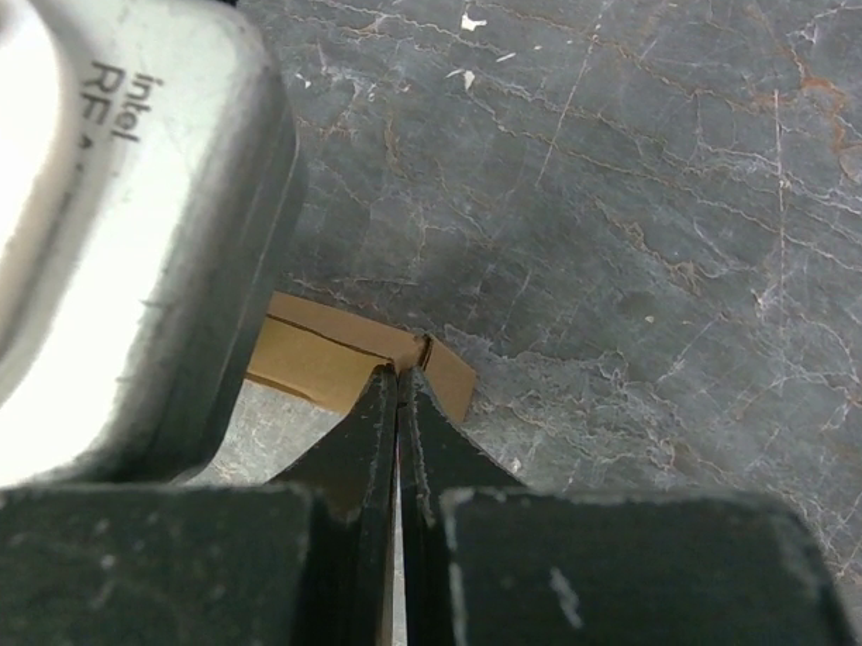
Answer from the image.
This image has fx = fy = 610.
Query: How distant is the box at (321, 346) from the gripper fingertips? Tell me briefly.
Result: The distance separating the box at (321, 346) from the fingertips is 2.0 centimetres.
